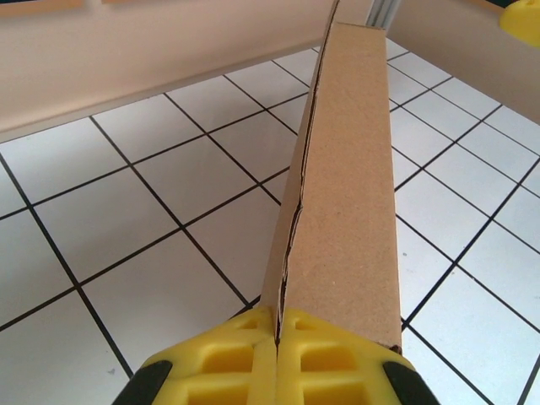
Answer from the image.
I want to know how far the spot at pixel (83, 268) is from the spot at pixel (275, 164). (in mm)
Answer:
226 mm
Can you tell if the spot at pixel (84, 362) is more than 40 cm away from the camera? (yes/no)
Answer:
no
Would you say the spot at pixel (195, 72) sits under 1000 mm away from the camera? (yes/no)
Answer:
yes
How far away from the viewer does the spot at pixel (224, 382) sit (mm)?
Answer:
59 mm
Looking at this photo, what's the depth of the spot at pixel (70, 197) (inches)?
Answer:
12.7 in
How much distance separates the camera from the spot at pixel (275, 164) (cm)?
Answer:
39.7 cm
